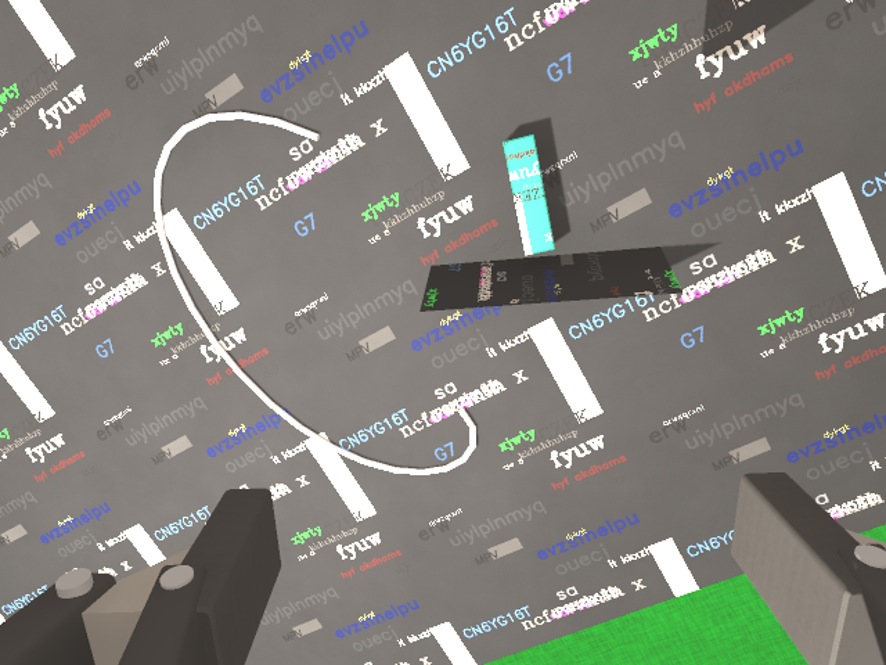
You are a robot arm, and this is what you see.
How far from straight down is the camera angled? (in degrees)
roughly 19°
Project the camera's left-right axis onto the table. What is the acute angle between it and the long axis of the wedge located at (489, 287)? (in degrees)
roughly 6°
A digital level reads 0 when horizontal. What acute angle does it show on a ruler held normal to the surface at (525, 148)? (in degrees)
roughly 90°
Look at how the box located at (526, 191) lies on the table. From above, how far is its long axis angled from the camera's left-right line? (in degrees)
roughly 77°
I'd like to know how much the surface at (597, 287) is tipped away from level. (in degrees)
roughly 74°
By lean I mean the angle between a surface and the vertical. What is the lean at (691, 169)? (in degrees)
roughly 90°
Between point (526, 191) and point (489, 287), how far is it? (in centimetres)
roughly 5.3 cm
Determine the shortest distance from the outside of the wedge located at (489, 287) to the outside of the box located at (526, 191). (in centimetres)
roughly 0.5 cm
